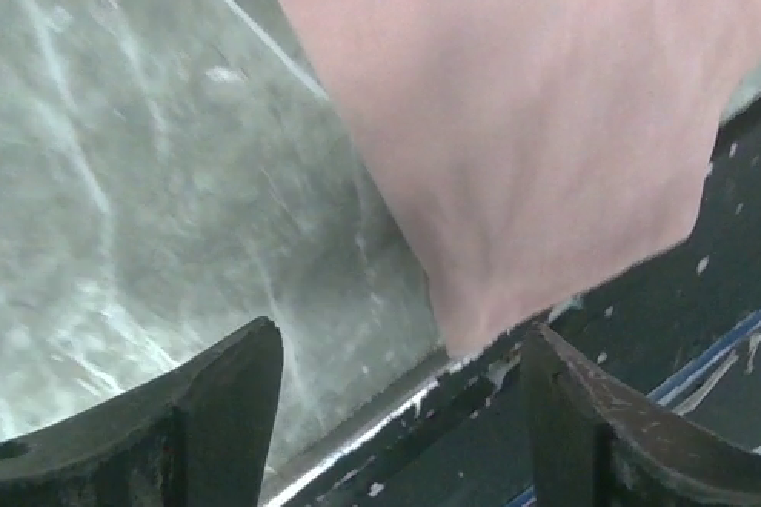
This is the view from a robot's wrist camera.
The off-center distance of the pink cloth seen at (538, 19) from the gripper centerline is 1.2 inches to the right.
The gripper's remaining advance to be level with the pink cloth seen at (538, 19) is 2.3 inches.
